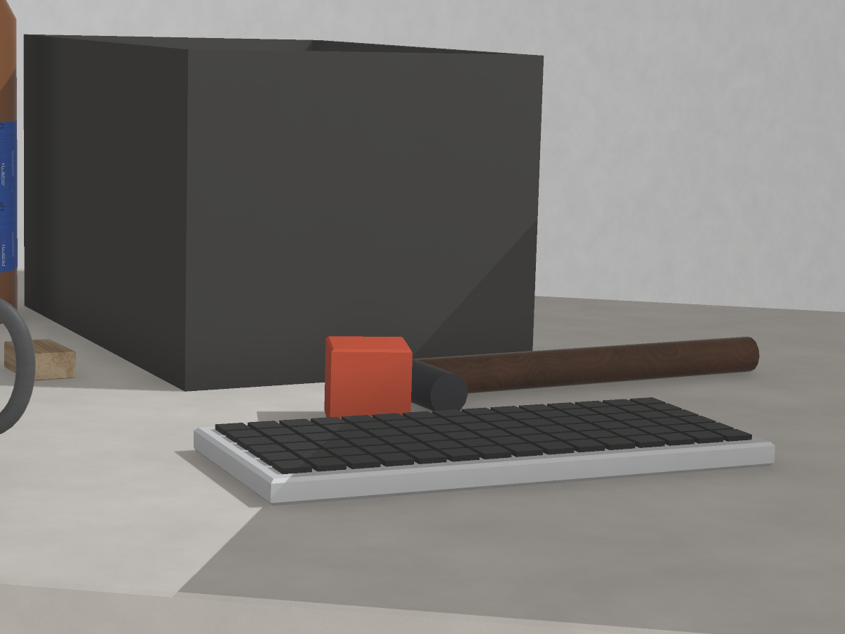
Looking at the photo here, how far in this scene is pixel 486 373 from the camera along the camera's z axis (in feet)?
4.222

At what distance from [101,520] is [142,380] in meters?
0.358

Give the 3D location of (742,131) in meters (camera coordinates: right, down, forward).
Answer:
(0.932, -0.541, 5.736)

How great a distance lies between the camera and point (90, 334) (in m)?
1.454

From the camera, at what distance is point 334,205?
1306 mm

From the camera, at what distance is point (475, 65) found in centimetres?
133.8

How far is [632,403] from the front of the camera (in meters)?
1.193

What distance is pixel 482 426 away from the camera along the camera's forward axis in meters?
1.116

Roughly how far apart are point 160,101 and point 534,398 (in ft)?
1.029

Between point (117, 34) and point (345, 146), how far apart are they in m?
3.330

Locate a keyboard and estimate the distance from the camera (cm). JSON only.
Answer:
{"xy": [473, 449], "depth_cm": 106.0}

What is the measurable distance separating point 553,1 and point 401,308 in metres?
4.023

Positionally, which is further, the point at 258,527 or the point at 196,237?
the point at 196,237

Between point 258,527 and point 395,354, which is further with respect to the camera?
point 395,354

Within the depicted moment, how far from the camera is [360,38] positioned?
4915mm

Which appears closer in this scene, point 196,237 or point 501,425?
point 501,425

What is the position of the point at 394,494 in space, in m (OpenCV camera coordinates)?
(-0.014, 0.092, 1.020)

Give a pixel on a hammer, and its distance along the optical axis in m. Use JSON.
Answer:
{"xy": [574, 368], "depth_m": 1.319}

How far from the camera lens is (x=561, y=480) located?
1059mm
